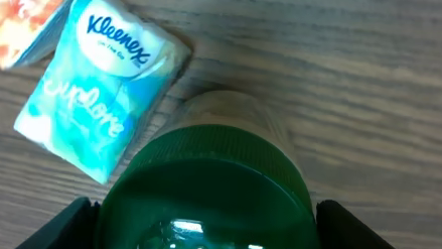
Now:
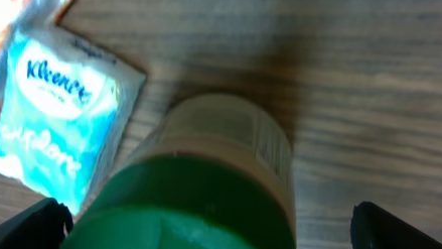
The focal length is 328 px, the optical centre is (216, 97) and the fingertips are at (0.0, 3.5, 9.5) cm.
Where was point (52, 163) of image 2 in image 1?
[94, 124]
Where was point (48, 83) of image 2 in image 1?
[109, 39]
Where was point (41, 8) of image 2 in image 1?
out of view
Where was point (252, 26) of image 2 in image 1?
[296, 15]
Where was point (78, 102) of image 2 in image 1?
[136, 61]
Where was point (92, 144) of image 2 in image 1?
[139, 106]
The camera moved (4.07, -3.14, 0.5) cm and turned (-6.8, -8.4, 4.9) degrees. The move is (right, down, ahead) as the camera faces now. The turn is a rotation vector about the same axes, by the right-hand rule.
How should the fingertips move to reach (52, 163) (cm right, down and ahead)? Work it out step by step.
Match in image 1: (94, 124)
Lens distortion: small
With the camera's turn undone = (94, 124) rotated by (6.8, 8.4, -4.9) degrees = (148, 93)
Shift in x = 148 − 52 = 96 px
Pixels from centre = 148 − 216 = -68 px
Depth = (focal length × move right − pixels from centre × move ahead) / shift = (328 × 4.07 − (-68) × 0.5) / 96 = (1334.96 − (-34)) / 96 = 1368.96 / 96 = 14.3 cm
Right of the camera = (x − centre x) × depth / focal length = (52 − 216) × 14.3 / 328 = -7.2 cm
Down from the camera = (y − centre y) × depth / focal length = (163 − 97) × 14.3 / 328 = 2.9 cm
From the fingertips = (right, down, depth) − fingertips = (-7.2, 2.9, 14.3) − (0.0, 3.5, 9.5) = (-7.2, -0.6, 4.8) cm
Between the fingers? no
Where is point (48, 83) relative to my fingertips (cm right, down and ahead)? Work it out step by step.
Match in image 1: (109, 39)
Lens distortion: small
With the camera's turn undone = (109, 39) rotated by (6.8, 8.4, -4.9) degrees = (152, 8)
Shift in x = 152 − 48 = 104 px
Pixels from centre = 152 − 216 = -64 px
Depth = (focal length × move right − pixels from centre × move ahead) / shift = (328 × 4.07 − (-64) × 0.5) / 104 = (1334.96 − (-32)) / 104 = 1366.96 / 104 = 13.1 cm
Right of the camera = (x − centre x) × depth / focal length = (48 − 216) × 13.1 / 328 = -6.7 cm
Down from the camera = (y − centre y) × depth / focal length = (83 − 97) × 13.1 / 328 = -0.6 cm
From the fingertips = (right, down, depth) − fingertips = (-6.7, -0.6, 13.1) − (0.0, 3.5, 9.5) = (-6.7, -4.1, 3.6) cm
Between the fingers? no
